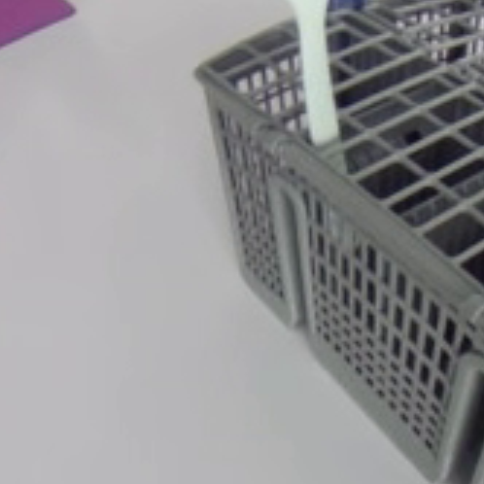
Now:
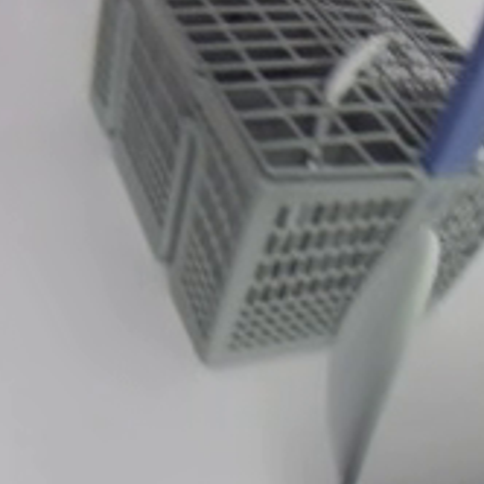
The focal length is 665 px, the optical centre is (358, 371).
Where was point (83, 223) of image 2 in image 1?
[320, 458]
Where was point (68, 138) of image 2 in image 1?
[244, 344]
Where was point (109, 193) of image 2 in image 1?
[331, 405]
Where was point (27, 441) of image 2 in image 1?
out of view
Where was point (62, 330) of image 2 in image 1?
out of view
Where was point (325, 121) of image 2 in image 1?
out of view
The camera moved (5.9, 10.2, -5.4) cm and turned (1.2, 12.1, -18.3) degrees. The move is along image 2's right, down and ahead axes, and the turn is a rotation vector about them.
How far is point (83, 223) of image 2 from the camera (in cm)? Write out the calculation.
Same point in image 1: (320, 458)
Lens distortion: too large to triangulate
Estimated depth ≈ 31.4 cm
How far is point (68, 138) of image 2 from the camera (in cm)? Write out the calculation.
Same point in image 1: (244, 344)
Lens distortion: too large to triangulate
Estimated depth ≈ 33.9 cm
